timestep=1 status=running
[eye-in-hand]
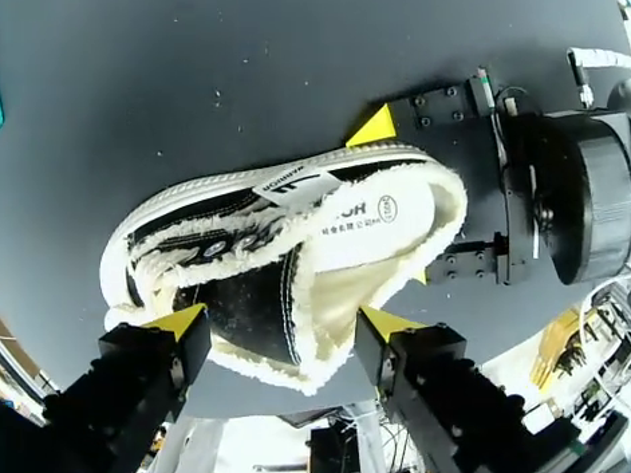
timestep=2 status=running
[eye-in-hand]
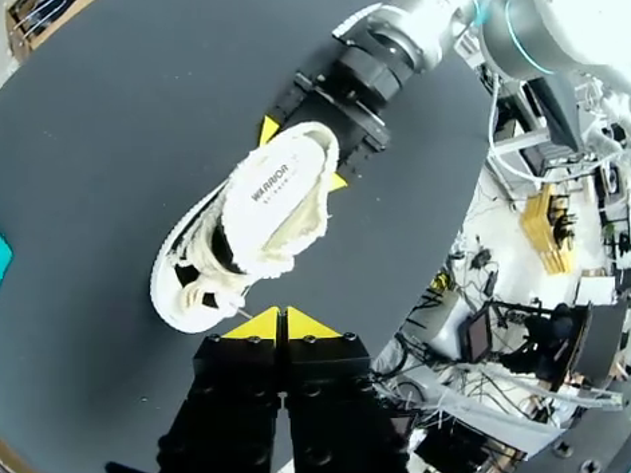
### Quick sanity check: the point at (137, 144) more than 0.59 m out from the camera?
nope

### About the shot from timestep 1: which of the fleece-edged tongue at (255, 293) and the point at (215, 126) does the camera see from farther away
the point at (215, 126)

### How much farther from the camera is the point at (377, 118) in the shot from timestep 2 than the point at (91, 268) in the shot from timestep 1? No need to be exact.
0.07 m

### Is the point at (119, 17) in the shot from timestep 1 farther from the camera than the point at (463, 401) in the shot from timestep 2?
nope

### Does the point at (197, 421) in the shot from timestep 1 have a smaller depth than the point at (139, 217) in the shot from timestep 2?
nope

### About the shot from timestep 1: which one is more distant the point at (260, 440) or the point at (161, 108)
the point at (260, 440)

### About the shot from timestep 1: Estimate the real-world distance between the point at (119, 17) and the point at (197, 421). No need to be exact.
about 2.07 m

